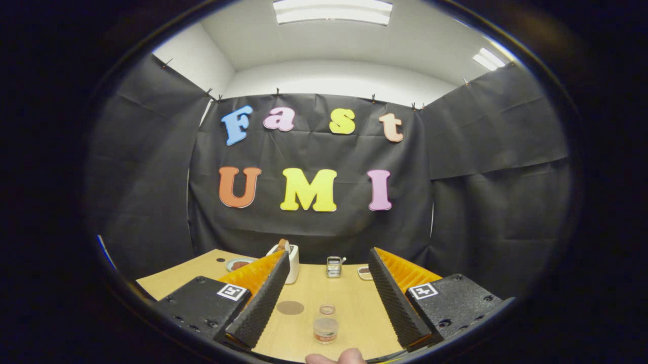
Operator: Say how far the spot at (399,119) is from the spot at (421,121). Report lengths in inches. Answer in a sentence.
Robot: The distance is about 8.4 inches.
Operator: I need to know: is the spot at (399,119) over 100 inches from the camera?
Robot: no
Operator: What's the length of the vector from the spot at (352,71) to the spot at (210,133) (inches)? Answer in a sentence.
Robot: My estimate is 64.6 inches.
